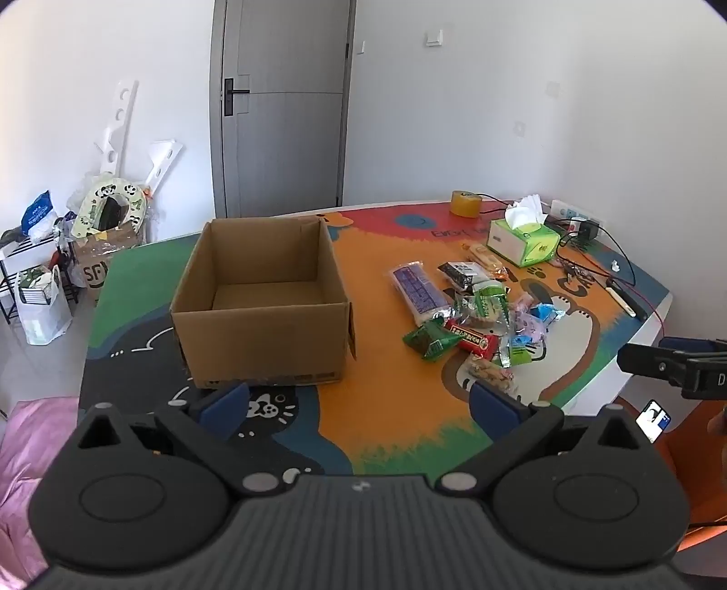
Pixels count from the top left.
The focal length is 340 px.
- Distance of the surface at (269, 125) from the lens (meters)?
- approx. 1.737 meters
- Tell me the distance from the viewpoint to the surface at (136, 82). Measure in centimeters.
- approx. 119.3 centimeters
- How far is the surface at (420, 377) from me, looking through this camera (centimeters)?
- approx. 34.4 centimeters
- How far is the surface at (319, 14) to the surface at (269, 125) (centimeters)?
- approx. 78.7 centimeters
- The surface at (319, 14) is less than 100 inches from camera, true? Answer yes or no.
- yes
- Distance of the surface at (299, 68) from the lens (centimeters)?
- approx. 161.3 centimeters
